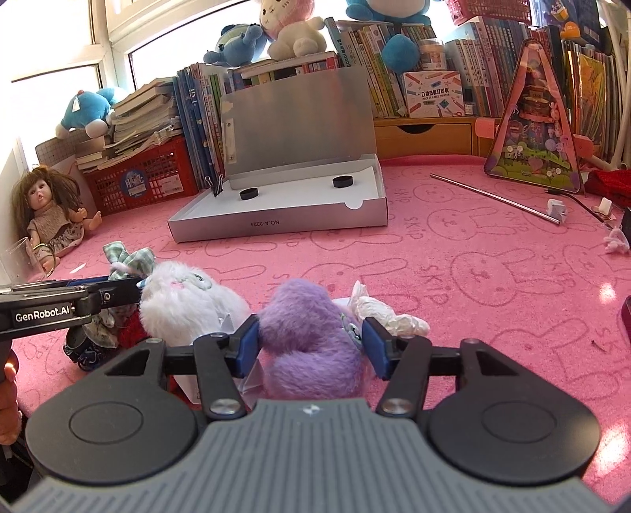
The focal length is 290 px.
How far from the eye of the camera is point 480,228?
29.4 centimetres

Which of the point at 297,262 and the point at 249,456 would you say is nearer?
the point at 249,456

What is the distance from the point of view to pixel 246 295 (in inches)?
10.32

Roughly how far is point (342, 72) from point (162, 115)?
1.292 feet

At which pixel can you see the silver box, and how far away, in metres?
(276,227), 0.353 metres

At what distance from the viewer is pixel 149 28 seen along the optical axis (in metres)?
0.62

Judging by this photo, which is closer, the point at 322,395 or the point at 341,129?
the point at 322,395

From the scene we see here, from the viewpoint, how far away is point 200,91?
53.6 centimetres

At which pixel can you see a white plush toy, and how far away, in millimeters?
(184,300), 160 millimeters

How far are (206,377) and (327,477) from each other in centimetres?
4.3

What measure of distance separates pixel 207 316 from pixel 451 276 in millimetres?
197

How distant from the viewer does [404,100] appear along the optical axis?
1.801 feet

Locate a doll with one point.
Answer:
[47,209]

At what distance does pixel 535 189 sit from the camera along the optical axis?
360 mm

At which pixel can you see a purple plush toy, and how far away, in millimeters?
(308, 339), 118 millimeters

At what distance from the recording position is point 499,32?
1.284 ft

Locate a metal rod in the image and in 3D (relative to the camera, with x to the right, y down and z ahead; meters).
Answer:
[493,197], at (0.256, -0.075, 0.351)

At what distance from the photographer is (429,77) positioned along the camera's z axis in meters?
0.46

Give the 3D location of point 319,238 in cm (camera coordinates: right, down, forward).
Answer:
(0.8, -1.4, 33.3)

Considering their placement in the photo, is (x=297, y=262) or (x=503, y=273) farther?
(x=297, y=262)

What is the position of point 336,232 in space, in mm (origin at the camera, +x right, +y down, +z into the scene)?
(29, -21, 339)

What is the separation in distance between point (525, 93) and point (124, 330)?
574 millimetres

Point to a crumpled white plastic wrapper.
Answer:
(382,311)
